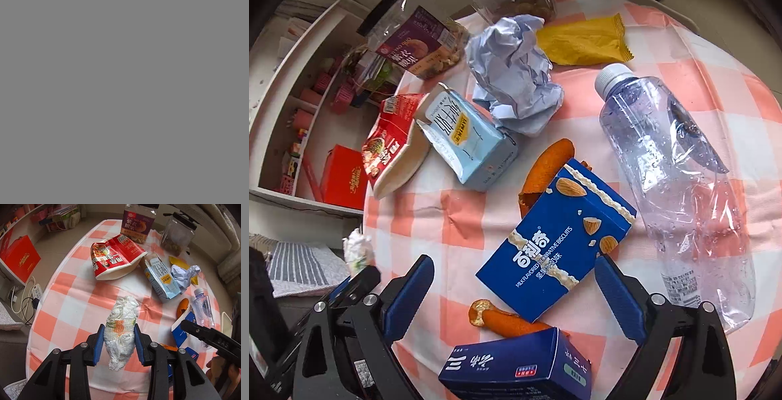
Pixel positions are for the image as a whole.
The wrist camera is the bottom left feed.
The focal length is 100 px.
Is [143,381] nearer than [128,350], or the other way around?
[128,350]

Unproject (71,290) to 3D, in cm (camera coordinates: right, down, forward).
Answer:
(-11.4, -2.8, 20.0)

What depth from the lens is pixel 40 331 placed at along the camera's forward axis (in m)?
0.16

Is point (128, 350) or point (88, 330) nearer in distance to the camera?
point (128, 350)

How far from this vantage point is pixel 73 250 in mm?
246

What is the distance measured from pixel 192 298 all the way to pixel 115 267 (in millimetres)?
248

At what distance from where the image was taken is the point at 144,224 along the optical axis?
0.683ft

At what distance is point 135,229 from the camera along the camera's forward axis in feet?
0.77

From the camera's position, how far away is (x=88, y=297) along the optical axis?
0.20 m

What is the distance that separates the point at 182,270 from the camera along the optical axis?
0.699ft

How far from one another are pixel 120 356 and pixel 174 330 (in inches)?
5.27

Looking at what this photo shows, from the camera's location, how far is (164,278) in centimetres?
20.7

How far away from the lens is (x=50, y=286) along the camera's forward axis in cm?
19.5

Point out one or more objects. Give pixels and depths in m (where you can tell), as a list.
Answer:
- red noodle pack [116, 258]: 0.201 m
- red box [21, 256]
- checked table [71, 299]: 0.193 m
- light blue carton [163, 278]: 0.207 m
- crumpled white napkin [121, 327]: 0.101 m

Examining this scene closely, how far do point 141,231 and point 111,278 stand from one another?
0.643 ft

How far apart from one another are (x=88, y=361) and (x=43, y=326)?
182 mm

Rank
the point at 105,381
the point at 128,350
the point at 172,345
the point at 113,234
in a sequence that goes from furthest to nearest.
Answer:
the point at 113,234 → the point at 172,345 → the point at 105,381 → the point at 128,350

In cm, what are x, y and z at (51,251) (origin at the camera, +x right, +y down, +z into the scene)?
(-58.2, -43.7, 57.2)
